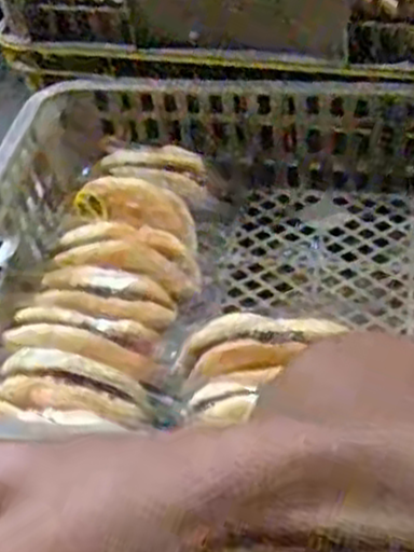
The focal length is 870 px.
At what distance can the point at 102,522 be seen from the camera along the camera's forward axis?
0.265 meters

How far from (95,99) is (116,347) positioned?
29.3 cm

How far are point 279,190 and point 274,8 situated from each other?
0.199 m

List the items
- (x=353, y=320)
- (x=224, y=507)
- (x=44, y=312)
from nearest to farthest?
(x=224, y=507) < (x=44, y=312) < (x=353, y=320)

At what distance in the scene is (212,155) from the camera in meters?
0.936

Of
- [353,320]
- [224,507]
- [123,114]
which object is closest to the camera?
[224,507]

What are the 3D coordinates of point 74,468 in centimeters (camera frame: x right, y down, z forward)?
(-4.0, 5.8, 27.3)

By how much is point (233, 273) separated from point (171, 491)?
2.028 ft

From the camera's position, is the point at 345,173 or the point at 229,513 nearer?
the point at 229,513

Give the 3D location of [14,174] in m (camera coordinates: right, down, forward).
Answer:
(-0.196, -0.104, 0.880)

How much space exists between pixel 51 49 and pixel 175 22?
0.508 ft

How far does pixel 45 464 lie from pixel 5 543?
2.5 cm

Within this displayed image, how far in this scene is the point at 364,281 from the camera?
0.861 m

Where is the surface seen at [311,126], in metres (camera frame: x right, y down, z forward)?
(0.111, -0.158, 0.910)

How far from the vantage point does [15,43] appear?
969 millimetres

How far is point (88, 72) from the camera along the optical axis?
3.209 ft

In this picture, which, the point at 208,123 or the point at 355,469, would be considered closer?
the point at 355,469

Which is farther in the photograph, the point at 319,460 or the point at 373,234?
the point at 373,234

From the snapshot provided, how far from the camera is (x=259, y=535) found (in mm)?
279

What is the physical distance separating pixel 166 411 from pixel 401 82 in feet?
1.343

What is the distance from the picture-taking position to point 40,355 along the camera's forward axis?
0.726 m

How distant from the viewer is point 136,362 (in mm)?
763

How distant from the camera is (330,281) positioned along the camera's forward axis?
2.837 ft
